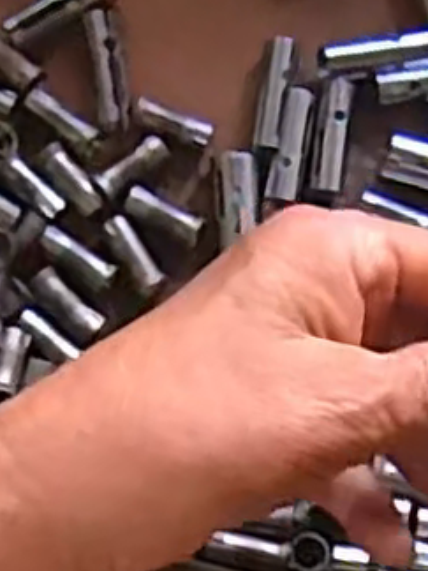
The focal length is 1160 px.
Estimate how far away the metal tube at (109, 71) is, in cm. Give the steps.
Edge pixels: (98, 7), (116, 134)
Actual size ~ 4.0 cm
Size in the image = sqrt((116 - 98)**2 + (134 - 7)**2) = 128 px
Depth = focal length * actual size / size in the image = 1160 * 4.0 / 128 = 36.2 cm
